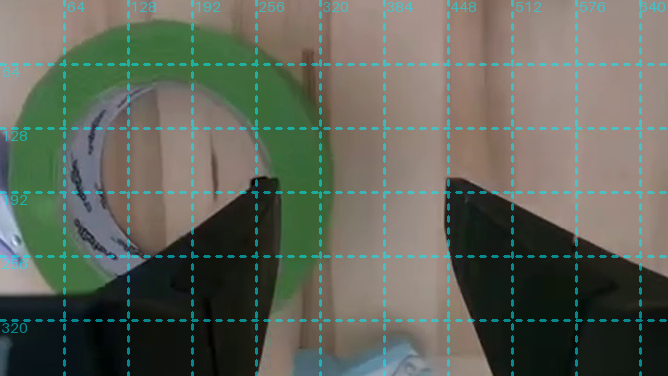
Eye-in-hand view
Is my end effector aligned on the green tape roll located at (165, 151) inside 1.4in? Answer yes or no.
no
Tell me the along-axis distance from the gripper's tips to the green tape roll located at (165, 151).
3.2in.
